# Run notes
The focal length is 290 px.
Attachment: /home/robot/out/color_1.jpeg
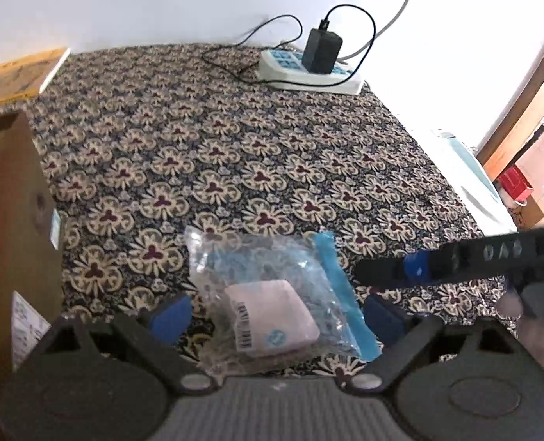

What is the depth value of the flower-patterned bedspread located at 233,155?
Estimated at 291 millimetres.
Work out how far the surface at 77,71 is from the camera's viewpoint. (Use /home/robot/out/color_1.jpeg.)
Roughly 355 millimetres from the viewpoint.
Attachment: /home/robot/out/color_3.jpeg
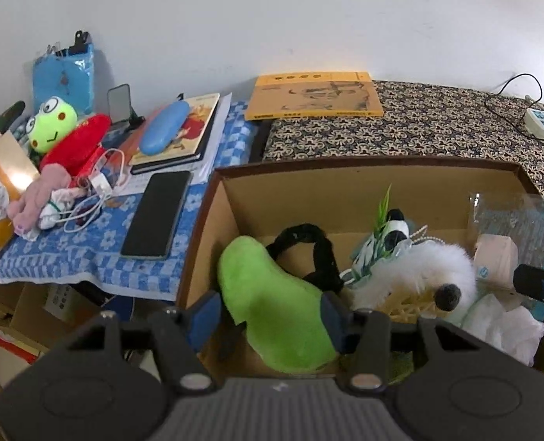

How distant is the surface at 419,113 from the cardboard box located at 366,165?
Roughly 332 millimetres.
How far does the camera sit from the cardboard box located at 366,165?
Looks like 256 millimetres.
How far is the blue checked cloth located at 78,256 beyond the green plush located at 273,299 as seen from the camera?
Estimated 158 millimetres.
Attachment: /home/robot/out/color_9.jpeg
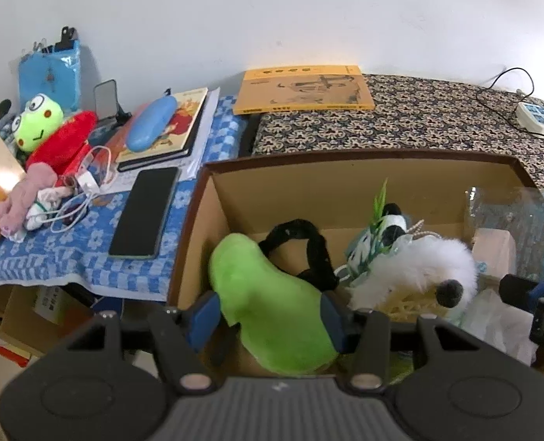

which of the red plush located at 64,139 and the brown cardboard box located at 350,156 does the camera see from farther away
Farther: the red plush
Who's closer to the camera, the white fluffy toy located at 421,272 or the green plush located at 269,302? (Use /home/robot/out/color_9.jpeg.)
The nearer one is the white fluffy toy.
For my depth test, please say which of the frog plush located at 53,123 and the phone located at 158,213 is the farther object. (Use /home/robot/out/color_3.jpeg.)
The frog plush is further.
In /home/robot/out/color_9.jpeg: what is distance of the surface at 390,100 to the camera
Roughly 492 millimetres from the viewpoint.
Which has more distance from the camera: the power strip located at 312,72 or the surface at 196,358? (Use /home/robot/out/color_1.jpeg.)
The power strip located at 312,72 is the farther one.
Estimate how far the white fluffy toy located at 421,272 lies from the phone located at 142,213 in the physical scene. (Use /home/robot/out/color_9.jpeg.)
Roughly 360 millimetres.
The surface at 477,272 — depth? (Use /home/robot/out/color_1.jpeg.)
Somewhere near 113 millimetres.
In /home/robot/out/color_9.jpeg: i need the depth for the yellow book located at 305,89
About 520 millimetres.
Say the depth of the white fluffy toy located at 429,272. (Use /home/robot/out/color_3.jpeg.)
Somewhere near 170 millimetres.
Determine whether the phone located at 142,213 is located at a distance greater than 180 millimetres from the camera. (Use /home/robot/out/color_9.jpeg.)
Yes.
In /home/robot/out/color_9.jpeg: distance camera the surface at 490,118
Approximately 441 millimetres.
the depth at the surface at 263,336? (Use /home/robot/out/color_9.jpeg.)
197 millimetres from the camera.
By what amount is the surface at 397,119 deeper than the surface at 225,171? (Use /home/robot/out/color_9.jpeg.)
Approximately 194 millimetres.
